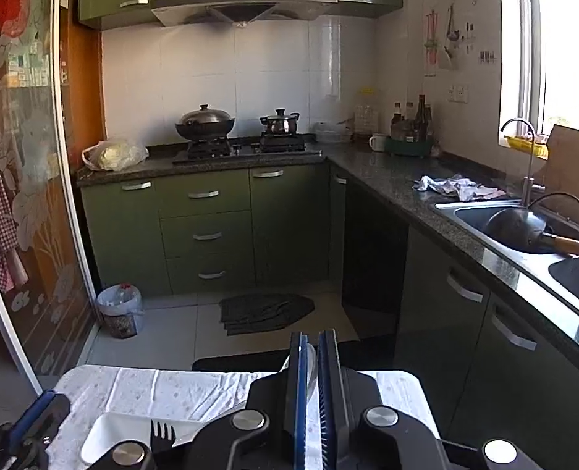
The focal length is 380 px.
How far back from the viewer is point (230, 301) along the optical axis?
209.5cm

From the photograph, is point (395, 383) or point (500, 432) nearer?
point (395, 383)

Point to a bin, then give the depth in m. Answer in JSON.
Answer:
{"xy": [118, 309], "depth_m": 1.729}

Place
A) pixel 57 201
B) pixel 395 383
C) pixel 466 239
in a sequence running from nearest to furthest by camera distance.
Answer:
pixel 395 383 → pixel 466 239 → pixel 57 201

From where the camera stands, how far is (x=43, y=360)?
1.196m

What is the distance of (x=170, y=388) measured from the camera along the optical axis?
53.3cm

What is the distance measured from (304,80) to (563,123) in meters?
1.566

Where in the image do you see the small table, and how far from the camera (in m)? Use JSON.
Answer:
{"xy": [136, 389], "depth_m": 0.528}

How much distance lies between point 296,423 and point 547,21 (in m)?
1.655

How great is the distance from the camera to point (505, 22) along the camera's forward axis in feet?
3.841

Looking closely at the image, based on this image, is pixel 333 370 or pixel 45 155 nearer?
pixel 333 370

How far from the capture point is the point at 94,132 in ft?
6.525

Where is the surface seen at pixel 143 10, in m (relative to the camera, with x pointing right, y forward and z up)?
(-0.762, 1.621, 1.168)

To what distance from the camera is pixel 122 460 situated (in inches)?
2.42

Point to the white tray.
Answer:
(105, 432)

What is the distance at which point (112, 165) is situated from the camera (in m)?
1.761

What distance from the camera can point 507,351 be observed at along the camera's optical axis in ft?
2.070

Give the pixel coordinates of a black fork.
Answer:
(162,435)

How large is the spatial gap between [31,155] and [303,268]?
4.906 ft

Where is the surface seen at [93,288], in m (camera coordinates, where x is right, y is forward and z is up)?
(-1.097, 1.916, -0.284)

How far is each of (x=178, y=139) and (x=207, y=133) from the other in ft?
1.356
